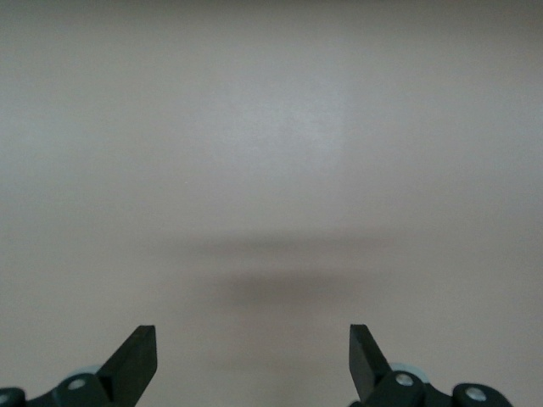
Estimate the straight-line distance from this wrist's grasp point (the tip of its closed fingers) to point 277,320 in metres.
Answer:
0.454

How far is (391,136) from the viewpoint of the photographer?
55.1cm

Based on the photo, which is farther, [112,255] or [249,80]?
[112,255]

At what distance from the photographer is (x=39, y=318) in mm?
614

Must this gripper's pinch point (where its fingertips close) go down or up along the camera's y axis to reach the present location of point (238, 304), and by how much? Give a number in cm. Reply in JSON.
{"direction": "down", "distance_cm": 11.4}

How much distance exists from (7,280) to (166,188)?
1.159 ft

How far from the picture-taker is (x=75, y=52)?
1.831 feet

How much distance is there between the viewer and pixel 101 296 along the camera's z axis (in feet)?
1.982

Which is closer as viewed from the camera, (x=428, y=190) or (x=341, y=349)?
(x=428, y=190)

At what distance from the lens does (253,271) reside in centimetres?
58.7

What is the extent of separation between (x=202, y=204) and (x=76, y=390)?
0.484m

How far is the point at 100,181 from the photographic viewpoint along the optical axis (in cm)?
58.1

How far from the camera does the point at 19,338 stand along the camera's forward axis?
0.619 metres

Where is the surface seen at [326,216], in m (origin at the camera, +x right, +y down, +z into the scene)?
(0.090, 0.016, 0.570)

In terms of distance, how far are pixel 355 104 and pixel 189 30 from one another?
11.97 inches

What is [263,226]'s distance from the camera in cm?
57.7

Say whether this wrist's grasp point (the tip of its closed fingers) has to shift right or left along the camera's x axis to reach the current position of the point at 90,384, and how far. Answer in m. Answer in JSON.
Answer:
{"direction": "left", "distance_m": 0.049}

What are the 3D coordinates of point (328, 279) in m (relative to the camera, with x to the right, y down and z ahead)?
(0.097, 0.128, 0.582)

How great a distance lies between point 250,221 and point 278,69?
10.32 inches

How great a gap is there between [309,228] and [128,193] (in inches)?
12.81

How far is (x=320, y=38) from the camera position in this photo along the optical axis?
53.8cm

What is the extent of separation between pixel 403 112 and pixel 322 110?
0.440ft

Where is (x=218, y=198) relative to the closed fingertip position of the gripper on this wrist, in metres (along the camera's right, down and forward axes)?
(-0.087, -0.077, 0.411)

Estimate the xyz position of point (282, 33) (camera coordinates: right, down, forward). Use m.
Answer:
(0.015, -0.287, 0.540)

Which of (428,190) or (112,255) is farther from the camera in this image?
(112,255)
